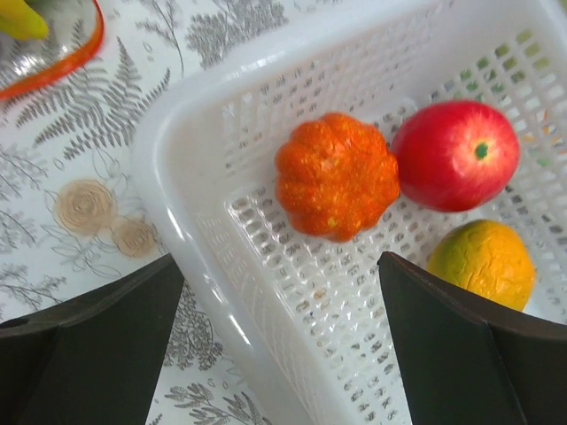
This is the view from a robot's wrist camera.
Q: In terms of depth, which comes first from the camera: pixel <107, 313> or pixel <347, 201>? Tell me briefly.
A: Should be pixel <107, 313>.
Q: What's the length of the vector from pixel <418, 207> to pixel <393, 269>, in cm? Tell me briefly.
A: Just about 17.5 cm.
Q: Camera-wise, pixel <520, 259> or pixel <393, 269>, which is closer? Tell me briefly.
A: Pixel <393, 269>, I think.
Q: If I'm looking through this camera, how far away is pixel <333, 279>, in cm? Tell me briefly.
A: Roughly 27.2 cm.
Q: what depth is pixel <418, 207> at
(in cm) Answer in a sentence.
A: It's about 28.8 cm away.
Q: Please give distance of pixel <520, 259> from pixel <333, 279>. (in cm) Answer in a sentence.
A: I get 12.7 cm.
